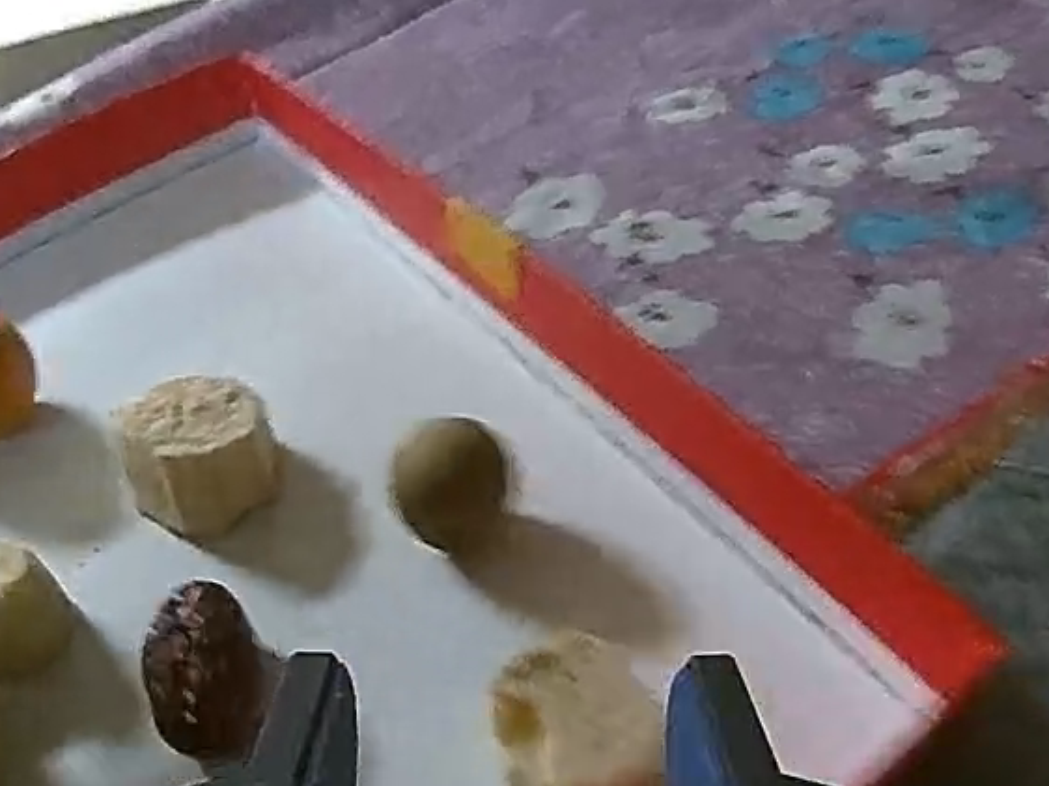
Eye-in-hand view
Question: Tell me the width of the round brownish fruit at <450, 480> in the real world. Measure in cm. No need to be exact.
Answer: 2

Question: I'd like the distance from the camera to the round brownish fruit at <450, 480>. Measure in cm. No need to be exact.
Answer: 19

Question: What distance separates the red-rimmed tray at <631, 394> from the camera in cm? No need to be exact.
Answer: 20

